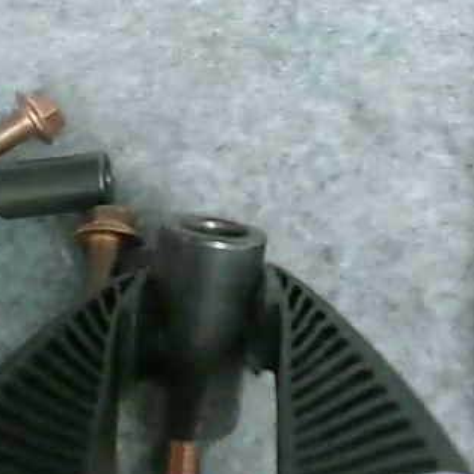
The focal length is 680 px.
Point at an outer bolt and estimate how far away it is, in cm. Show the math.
Position in the image: (106, 233)
Edge pixels: (86, 253), (137, 245)
Apparent size = sqrt((137 - 86)^2 + (253 - 245)^2) = 52 px
Actual size: about 1.5 cm
Depth = focal length * actual size / apparent size = 680 * 1.5 / 52 = 19.6 cm
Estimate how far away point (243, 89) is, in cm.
23.4
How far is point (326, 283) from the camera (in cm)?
19.2
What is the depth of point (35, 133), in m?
0.222
